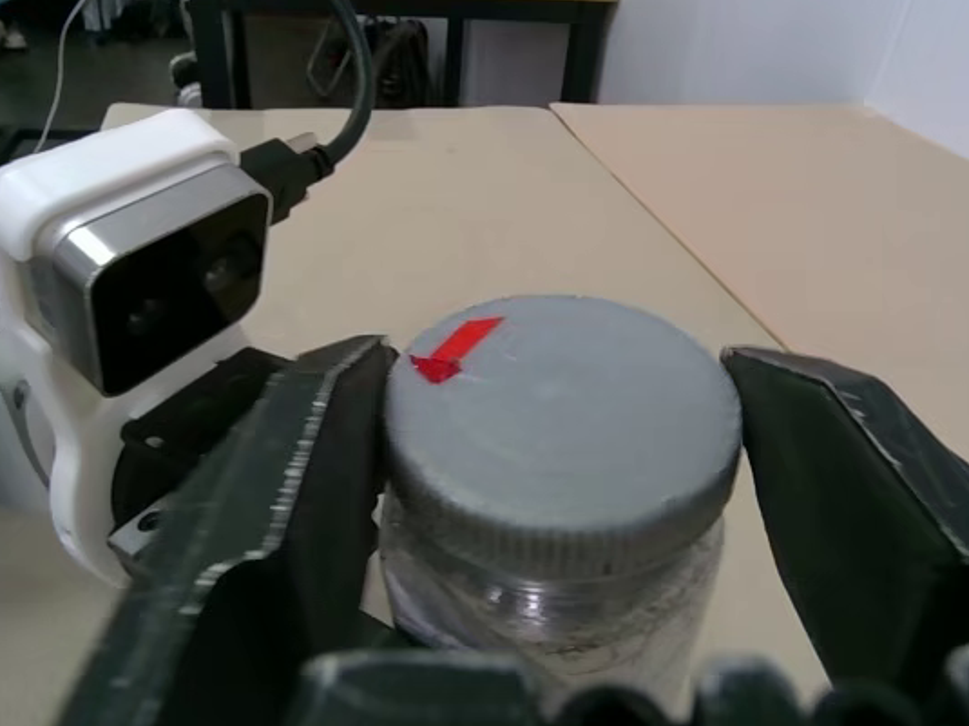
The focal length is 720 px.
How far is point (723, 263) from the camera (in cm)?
47.4
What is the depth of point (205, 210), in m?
0.130
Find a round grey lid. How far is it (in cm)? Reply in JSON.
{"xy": [562, 408], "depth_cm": 9.1}
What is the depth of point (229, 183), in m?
0.138
